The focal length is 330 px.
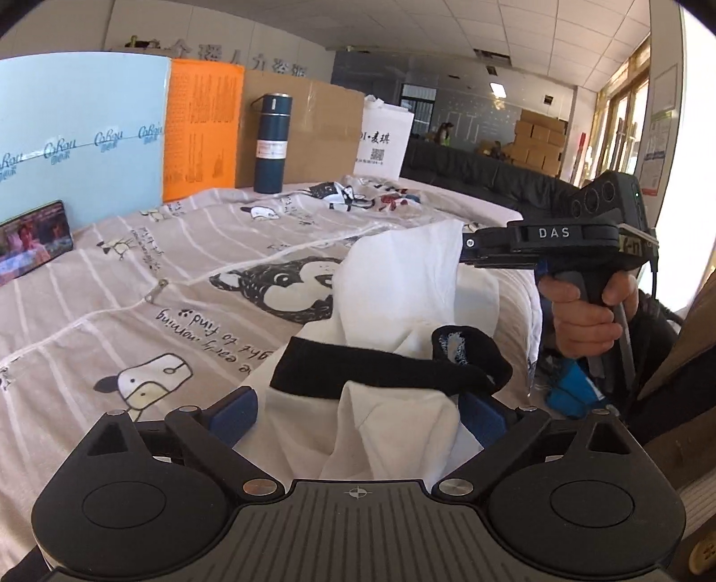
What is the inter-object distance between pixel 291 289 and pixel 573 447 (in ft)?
0.812

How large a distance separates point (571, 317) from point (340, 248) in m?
0.270

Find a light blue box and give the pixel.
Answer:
(80, 134)

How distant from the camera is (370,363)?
0.437 feet

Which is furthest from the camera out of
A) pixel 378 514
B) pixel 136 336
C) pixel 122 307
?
pixel 122 307

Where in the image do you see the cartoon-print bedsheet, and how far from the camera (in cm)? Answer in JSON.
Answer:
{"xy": [134, 291], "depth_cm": 24.0}

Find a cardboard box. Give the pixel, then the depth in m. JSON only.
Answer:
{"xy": [313, 130], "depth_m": 0.743}

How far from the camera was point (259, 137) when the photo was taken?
1.967 ft

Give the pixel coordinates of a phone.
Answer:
[33,241]

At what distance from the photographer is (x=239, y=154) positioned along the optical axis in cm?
62.3

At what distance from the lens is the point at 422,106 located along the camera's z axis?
5.138m

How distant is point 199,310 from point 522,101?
6139mm

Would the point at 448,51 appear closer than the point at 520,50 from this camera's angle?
No

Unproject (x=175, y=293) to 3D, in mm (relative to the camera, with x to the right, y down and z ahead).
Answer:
(-152, -12, 246)

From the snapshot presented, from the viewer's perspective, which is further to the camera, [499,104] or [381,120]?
[499,104]

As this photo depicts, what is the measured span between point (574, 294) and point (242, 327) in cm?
24.4

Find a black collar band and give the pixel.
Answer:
(384, 366)

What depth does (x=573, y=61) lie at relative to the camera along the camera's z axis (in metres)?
2.635

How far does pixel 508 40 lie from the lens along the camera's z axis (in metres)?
2.843

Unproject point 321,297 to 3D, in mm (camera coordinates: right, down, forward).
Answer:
(-32, -9, 275)

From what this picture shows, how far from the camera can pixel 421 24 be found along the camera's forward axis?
3110 mm

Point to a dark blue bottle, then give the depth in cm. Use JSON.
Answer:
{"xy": [271, 143], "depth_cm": 60.0}

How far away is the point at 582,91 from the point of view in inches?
130.23
